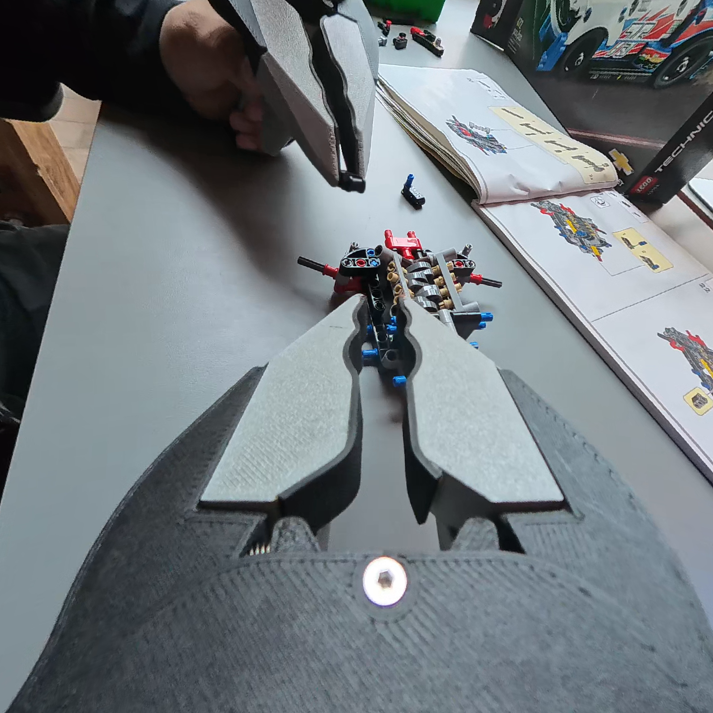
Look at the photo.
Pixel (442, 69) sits 17.2 inches from the camera.
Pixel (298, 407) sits 3.4 inches from the camera.
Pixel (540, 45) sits 18.0 inches from the camera.
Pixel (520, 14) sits 19.3 inches from the camera.
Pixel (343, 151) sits 7.1 inches from the camera.
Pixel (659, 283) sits 11.0 inches from the camera.
